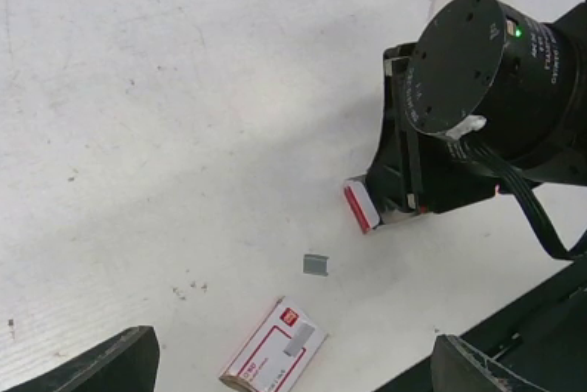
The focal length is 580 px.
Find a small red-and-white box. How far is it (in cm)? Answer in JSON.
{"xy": [274, 357], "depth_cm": 36.7}
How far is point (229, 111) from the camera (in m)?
0.421
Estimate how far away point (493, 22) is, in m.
0.210
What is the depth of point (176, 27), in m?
0.425
